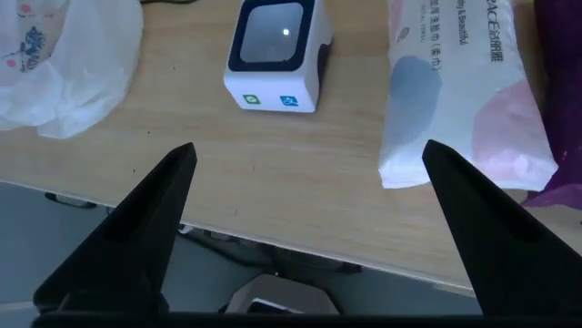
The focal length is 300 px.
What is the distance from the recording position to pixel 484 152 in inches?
7.48

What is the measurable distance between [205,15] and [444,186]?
1.546ft

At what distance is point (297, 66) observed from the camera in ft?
0.959

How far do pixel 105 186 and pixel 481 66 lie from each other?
1.426 ft

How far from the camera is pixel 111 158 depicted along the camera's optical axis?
16.26 inches

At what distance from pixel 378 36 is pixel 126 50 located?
1.150 ft

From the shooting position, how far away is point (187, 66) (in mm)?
433

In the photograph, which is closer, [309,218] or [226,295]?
[309,218]

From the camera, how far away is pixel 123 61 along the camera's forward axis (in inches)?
16.64

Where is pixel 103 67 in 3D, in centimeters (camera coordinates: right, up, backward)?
(-25.3, 12.8, -40.4)

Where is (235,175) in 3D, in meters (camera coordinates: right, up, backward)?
(-0.060, -0.015, -0.336)

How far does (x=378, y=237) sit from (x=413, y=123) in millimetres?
111

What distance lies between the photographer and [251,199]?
31.9 cm

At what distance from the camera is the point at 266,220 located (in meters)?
0.305

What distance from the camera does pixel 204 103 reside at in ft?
1.289

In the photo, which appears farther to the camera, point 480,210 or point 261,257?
point 261,257

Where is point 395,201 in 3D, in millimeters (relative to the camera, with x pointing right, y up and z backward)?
(96, -36, -274)

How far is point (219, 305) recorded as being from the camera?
47.98 inches

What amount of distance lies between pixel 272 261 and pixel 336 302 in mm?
299

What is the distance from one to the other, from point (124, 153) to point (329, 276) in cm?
92.1

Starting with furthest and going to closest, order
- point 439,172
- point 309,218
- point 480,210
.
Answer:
point 309,218 > point 439,172 > point 480,210

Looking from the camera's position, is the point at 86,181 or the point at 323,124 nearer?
the point at 323,124

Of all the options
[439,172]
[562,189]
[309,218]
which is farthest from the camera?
[309,218]
